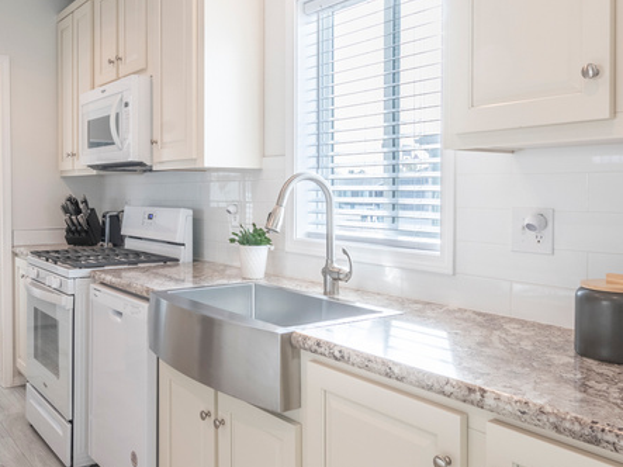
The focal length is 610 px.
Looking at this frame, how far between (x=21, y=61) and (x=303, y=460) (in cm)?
326

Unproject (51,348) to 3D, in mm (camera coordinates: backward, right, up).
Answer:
(-2804, -1253, -547)

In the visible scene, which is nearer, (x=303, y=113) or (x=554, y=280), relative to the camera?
(x=554, y=280)

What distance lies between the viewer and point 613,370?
4.32 feet

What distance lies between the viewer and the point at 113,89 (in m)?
2.98

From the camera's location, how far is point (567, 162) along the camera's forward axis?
167cm

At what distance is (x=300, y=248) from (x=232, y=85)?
74 cm

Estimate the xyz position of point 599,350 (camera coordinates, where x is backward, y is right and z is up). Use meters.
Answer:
(-1.37, 0.57, -0.23)

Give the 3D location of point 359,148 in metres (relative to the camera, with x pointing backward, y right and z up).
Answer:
(-2.31, 0.16, 0.32)

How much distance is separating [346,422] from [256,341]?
31cm

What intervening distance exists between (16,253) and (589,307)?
307 cm

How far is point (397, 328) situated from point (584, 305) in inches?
17.6

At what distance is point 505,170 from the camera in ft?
5.91

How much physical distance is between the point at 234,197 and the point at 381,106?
92 centimetres

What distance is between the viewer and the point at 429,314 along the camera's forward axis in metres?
1.85

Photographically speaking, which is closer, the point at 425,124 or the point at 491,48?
the point at 491,48

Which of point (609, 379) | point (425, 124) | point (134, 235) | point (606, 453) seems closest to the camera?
point (606, 453)

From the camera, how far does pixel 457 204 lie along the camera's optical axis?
1925 mm

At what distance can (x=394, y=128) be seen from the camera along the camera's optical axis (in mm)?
2188

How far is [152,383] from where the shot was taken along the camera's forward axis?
2178 mm

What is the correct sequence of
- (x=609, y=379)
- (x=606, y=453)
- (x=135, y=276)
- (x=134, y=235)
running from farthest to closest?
(x=134, y=235), (x=135, y=276), (x=609, y=379), (x=606, y=453)

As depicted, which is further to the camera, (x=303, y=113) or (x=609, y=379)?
(x=303, y=113)

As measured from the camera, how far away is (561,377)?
1.26 m
